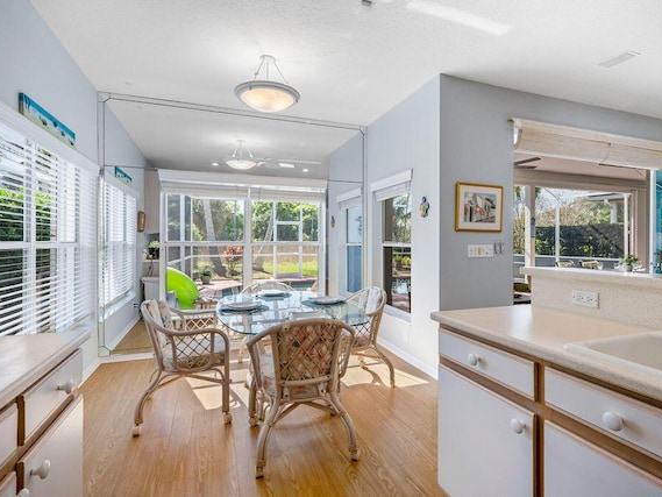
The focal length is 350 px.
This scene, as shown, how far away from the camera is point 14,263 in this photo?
2.24 meters

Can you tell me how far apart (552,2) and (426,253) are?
2.05 m

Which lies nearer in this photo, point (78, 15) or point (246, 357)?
point (78, 15)

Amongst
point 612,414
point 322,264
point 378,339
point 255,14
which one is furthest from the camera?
point 322,264

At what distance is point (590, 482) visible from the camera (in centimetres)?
95

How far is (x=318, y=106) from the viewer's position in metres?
3.96

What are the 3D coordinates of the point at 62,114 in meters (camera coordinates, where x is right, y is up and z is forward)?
(-2.15, 1.07, 2.87)

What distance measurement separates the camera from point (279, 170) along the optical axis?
6.68 meters

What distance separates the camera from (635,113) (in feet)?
13.1

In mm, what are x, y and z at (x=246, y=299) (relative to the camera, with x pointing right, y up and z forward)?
(-740, -447, 3084)

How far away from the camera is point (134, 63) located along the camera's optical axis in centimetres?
304

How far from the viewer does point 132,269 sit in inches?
212

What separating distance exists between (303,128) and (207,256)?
219 cm

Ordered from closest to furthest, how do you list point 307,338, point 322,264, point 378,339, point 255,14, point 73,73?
point 307,338 < point 255,14 < point 73,73 < point 378,339 < point 322,264

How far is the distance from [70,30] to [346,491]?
11.6ft

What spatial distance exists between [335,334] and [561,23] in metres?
2.59

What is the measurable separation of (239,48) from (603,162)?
4.06 metres

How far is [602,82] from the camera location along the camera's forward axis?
10.6 feet

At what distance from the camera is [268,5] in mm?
2257

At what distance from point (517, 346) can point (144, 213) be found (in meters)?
6.41

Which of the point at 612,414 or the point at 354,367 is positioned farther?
the point at 354,367

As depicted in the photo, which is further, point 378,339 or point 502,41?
point 378,339

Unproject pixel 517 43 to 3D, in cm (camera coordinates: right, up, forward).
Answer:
(142, 156, 264)
